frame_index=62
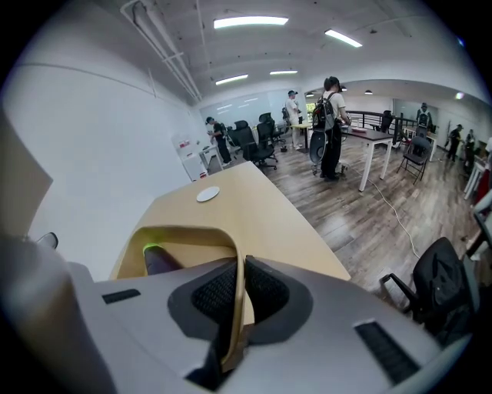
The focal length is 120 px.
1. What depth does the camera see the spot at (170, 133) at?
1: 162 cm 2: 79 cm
1: 162 cm
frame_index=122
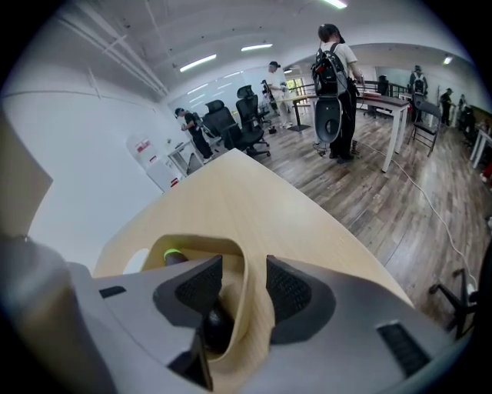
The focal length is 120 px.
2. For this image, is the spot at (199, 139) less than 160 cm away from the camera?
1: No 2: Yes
1: No
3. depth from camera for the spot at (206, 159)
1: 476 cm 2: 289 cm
2: 289 cm
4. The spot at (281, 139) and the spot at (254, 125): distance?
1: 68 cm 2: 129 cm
1: 68 cm
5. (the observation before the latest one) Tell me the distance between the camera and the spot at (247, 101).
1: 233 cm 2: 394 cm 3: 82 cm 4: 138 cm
2: 394 cm
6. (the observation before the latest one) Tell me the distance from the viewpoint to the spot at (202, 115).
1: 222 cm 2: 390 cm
2: 390 cm
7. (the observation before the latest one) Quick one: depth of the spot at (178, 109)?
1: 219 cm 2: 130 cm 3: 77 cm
1: 219 cm
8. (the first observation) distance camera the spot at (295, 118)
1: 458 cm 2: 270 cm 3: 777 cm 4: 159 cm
2: 270 cm
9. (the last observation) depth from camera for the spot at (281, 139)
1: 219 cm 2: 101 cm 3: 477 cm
1: 219 cm
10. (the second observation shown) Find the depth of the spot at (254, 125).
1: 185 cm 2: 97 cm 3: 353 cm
1: 185 cm
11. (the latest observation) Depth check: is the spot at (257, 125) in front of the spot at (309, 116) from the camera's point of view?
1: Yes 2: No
1: Yes
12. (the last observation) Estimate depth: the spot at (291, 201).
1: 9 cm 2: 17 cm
2: 17 cm
